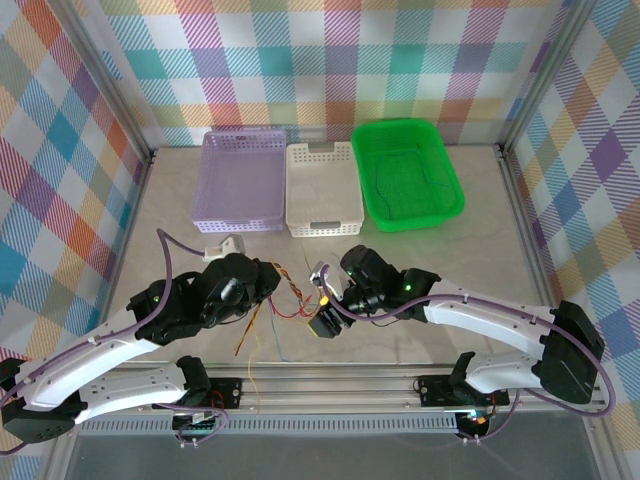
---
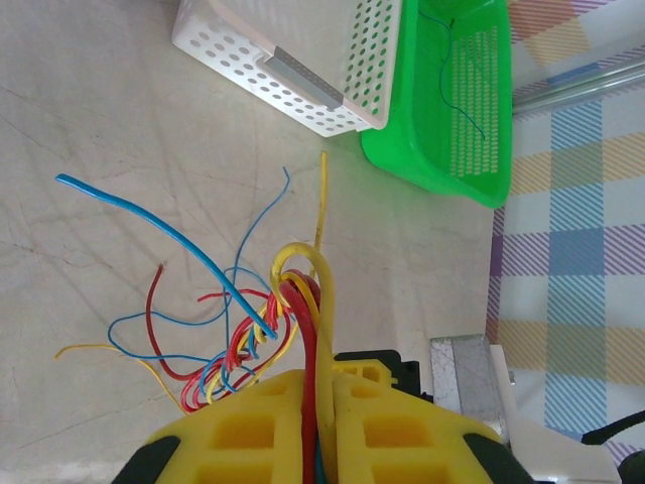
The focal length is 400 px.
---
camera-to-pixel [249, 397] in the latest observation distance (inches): 3
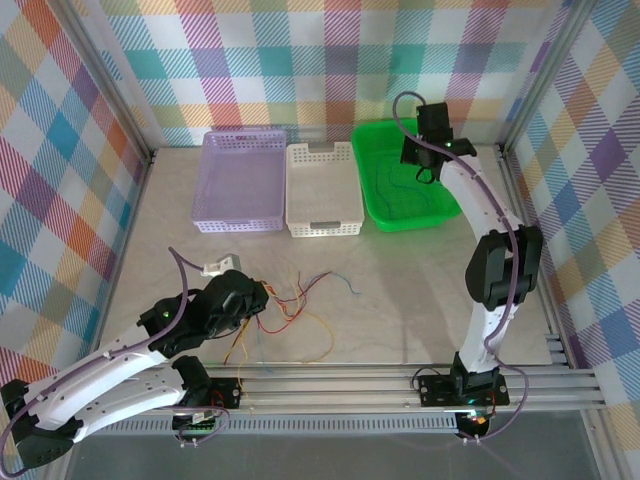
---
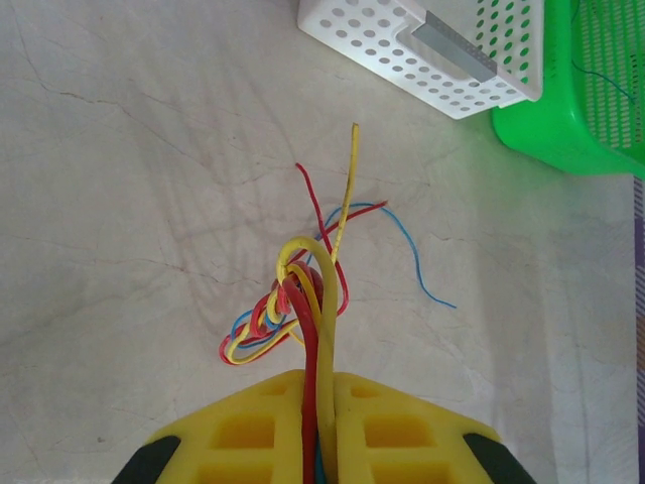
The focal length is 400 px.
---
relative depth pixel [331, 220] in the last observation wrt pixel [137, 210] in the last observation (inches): 3
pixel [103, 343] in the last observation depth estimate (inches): 8
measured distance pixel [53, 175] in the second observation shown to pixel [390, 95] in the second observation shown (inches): 12
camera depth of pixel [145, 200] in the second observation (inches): 12
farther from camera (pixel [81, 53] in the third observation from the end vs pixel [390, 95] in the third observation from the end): pixel [390, 95] in the third observation from the end
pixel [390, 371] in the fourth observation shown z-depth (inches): 13
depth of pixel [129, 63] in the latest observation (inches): 9
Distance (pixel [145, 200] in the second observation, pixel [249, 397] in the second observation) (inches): 11
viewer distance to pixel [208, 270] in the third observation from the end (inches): 14
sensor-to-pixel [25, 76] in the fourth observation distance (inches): 8
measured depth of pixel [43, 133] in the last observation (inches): 8
